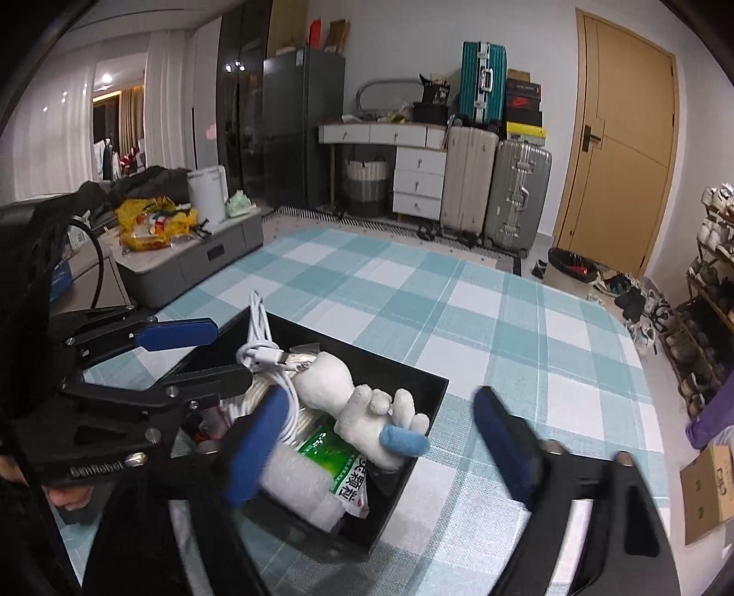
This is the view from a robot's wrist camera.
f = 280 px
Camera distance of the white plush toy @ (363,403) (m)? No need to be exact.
approx. 0.14 m
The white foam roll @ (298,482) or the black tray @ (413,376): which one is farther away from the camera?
the black tray
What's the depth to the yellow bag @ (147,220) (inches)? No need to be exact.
approx. 28 in
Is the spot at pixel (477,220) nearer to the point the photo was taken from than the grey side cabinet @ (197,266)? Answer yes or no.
no
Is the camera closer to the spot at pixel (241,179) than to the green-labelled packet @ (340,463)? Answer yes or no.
no
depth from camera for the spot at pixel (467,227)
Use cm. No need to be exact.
approx. 172 cm
